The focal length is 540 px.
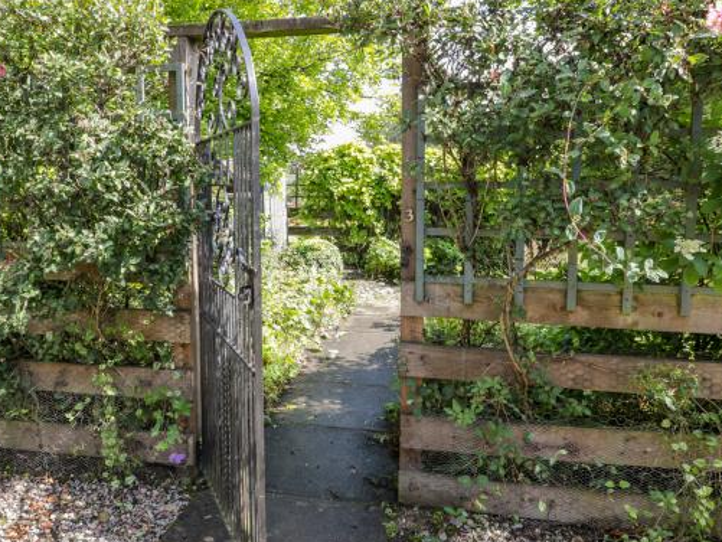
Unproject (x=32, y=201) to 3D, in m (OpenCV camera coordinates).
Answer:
(-1.59, -0.34, 2.50)

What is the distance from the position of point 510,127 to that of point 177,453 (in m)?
2.31

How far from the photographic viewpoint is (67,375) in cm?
287

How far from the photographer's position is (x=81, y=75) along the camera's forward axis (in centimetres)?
233

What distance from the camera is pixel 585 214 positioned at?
2.15 m

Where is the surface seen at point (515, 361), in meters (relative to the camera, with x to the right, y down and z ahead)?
(0.68, 0.40, 2.49)

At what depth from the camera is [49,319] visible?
8.98 ft

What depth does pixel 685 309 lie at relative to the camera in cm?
235

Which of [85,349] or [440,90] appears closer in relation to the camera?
[440,90]

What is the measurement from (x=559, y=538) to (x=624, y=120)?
1807 mm

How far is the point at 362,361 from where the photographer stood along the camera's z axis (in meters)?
4.86

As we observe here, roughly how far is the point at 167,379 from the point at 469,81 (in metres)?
2.09

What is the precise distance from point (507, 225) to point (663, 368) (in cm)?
93

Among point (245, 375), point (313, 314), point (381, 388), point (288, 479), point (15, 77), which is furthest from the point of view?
point (313, 314)

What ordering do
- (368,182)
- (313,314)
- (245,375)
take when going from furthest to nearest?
(368,182) > (313,314) > (245,375)

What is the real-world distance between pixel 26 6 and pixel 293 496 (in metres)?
2.75

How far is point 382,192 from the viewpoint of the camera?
30.1ft

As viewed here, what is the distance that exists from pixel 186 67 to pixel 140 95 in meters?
0.29

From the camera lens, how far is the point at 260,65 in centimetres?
627

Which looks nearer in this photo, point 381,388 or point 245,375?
point 245,375

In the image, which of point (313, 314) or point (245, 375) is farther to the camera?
point (313, 314)

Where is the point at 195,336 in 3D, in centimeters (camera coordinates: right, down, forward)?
(-89, 35, 286)

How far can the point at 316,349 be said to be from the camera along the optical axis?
204 inches
